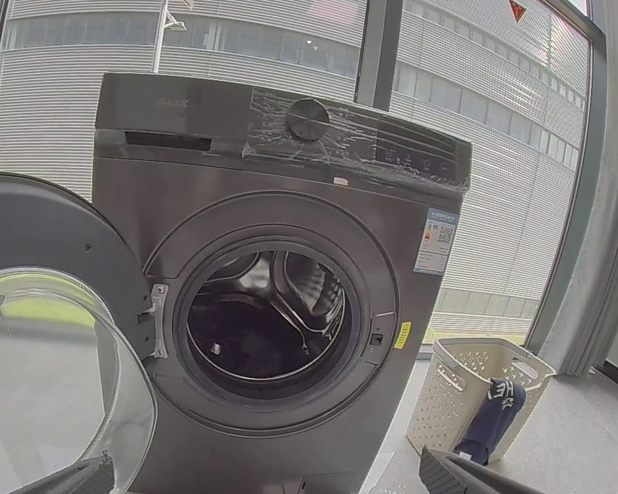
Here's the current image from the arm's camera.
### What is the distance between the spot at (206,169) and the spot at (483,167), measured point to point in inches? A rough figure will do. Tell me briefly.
Somewhere around 57 inches.

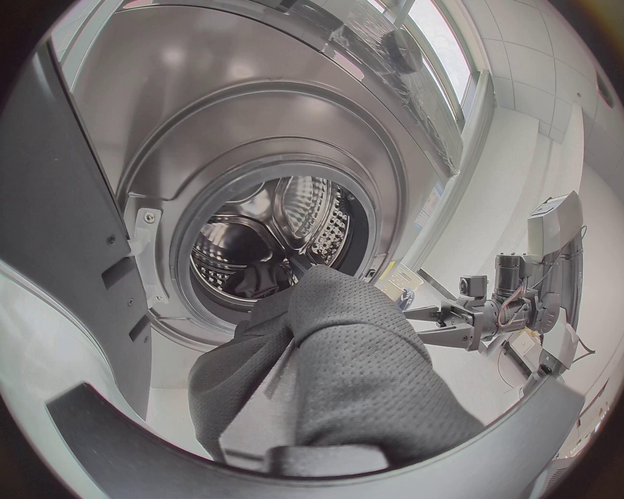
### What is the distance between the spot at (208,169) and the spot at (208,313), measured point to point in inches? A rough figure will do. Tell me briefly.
Somewhere around 8 inches.

